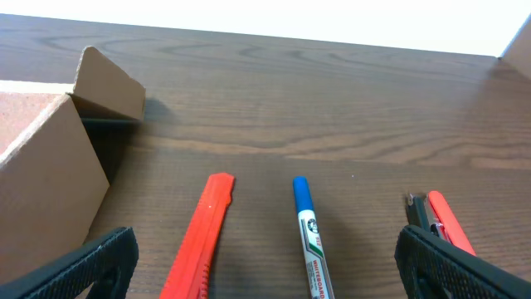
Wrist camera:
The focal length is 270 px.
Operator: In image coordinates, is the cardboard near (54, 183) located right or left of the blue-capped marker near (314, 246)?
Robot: left
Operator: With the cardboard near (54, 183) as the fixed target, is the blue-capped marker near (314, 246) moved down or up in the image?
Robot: up
